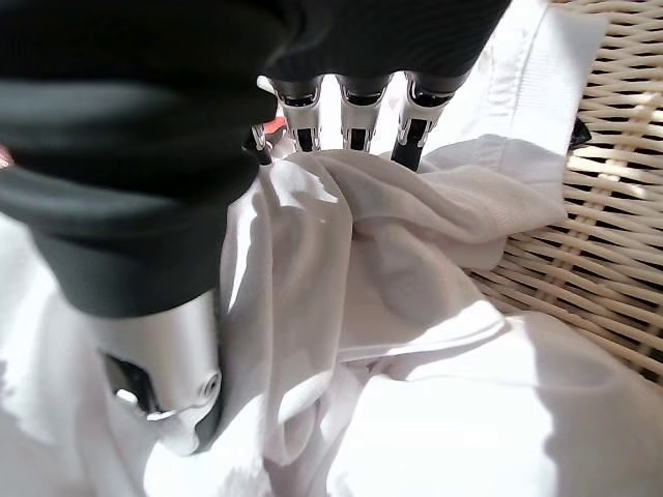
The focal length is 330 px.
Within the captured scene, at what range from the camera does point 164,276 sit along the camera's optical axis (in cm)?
6.0

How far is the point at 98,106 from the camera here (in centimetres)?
4.2

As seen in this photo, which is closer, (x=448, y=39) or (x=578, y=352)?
(x=448, y=39)

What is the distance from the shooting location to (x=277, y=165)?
0.366 feet

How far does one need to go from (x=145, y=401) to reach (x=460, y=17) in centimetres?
10.9

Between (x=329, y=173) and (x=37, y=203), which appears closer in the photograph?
(x=37, y=203)

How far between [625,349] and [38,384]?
247 millimetres

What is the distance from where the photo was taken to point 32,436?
0.12 meters

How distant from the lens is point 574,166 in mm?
163

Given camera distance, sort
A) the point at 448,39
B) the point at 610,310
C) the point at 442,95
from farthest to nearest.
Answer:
the point at 610,310
the point at 442,95
the point at 448,39

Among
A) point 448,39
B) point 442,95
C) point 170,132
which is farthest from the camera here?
point 442,95

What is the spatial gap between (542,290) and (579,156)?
0.230ft

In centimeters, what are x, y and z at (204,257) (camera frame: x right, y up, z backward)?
(-2.2, 0.1, -6.3)

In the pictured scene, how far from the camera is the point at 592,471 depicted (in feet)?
0.35

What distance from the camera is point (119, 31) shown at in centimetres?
4.0

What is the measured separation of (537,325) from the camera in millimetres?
127

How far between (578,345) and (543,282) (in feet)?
0.14

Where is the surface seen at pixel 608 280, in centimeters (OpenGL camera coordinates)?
(13.5, -0.7, -15.1)

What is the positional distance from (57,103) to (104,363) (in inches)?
2.08

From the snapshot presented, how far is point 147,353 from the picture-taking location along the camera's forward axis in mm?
69

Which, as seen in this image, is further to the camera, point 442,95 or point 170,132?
point 442,95

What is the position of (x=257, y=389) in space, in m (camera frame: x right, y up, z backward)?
(-0.014, -0.030, -0.079)

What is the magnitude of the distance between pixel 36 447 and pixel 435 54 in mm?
188
